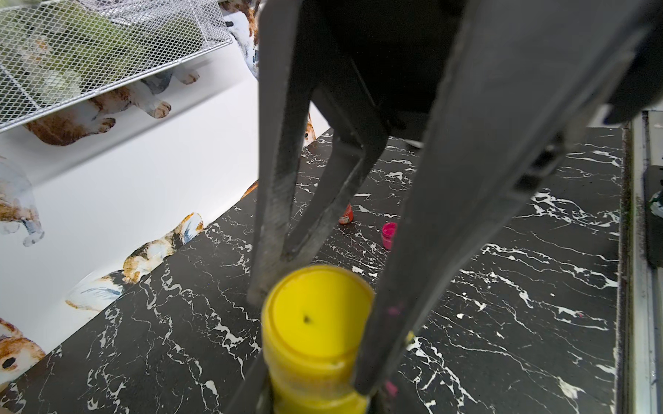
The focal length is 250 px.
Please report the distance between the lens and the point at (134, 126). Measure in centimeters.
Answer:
Roughly 50.7 centimeters.
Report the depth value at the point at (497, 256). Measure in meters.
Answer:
Roughly 0.368 meters.
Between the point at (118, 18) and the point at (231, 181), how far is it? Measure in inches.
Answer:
Roughly 15.1 inches.
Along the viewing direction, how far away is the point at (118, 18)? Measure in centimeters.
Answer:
Roughly 37.0 centimeters.
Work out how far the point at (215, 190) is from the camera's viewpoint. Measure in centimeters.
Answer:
Roughly 65.9 centimeters.
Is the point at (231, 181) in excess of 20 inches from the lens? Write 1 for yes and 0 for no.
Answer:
1
